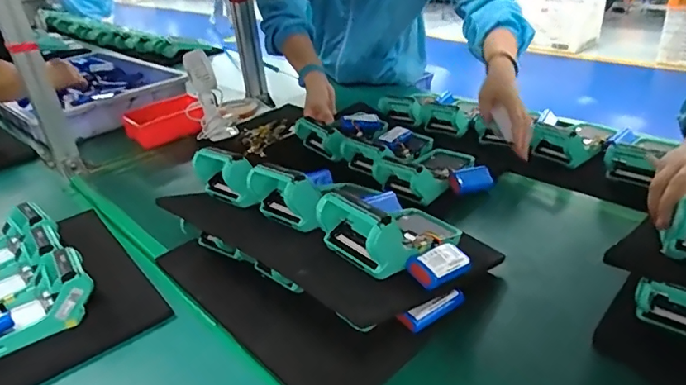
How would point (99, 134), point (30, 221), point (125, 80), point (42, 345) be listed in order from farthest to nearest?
point (125, 80) → point (99, 134) → point (30, 221) → point (42, 345)

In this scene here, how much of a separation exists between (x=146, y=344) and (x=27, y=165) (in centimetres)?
67.5

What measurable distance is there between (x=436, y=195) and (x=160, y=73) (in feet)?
3.09

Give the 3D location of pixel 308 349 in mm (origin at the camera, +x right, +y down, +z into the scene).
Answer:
(-33, 153, 481)

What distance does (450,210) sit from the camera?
0.71 meters

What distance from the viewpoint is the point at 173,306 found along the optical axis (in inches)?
23.32

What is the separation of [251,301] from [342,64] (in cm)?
86.9

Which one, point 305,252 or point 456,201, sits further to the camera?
point 456,201

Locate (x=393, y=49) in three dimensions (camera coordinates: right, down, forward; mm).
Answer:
(122, -350, 1204)

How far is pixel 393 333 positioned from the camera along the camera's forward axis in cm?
48.2

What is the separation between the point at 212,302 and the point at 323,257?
0.608 ft

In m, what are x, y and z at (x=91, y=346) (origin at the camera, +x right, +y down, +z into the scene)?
(-0.287, 0.176, 0.561)

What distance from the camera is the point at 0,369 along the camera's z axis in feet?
1.74

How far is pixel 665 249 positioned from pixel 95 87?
1.33 meters

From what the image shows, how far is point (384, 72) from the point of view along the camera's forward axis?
1257mm

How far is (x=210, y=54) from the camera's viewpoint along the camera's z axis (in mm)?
1920

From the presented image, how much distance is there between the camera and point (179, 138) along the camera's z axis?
1.05 m

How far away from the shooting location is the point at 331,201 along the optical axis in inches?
18.35

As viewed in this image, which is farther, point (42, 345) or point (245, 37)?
point (245, 37)

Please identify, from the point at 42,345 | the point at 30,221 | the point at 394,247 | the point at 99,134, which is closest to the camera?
the point at 394,247

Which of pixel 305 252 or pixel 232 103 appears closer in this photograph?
pixel 305 252

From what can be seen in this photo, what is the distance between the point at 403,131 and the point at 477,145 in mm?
192

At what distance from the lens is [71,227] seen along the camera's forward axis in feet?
2.55
